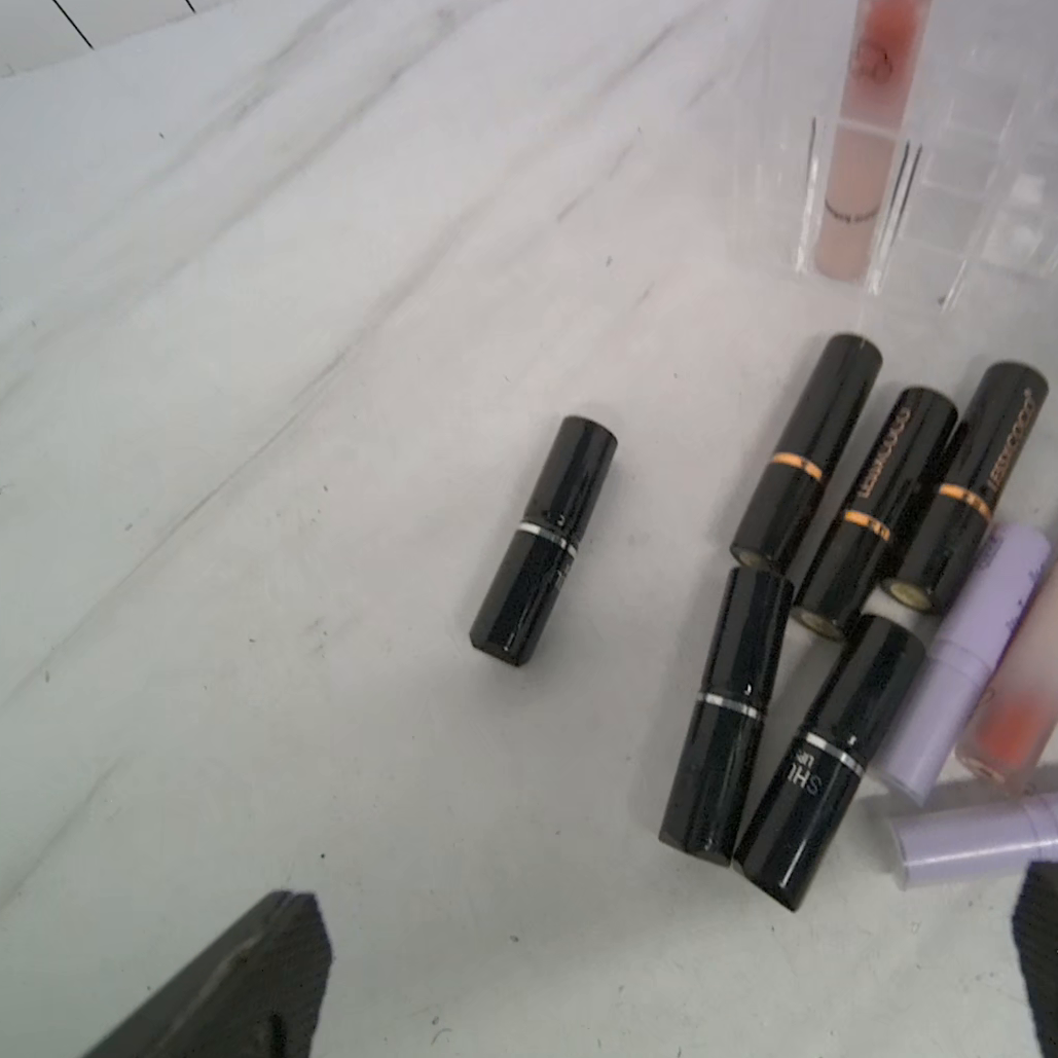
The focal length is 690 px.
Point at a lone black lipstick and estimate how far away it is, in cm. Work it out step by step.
Location: (542, 540)
Opposite edges: (494, 657), (597, 424)
Apparent size = sqrt((597 - 494)**2 + (657 - 424)**2) = 255 px
True size ~ 7.5 cm
Distance from the camera = focal length * true size / apparent size = 690 * 7.5 / 255 = 20.3 cm
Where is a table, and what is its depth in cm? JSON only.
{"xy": [142, 433], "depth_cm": 25.5}
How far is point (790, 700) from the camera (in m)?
0.201
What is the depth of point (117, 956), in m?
0.195
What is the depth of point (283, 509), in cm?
23.8
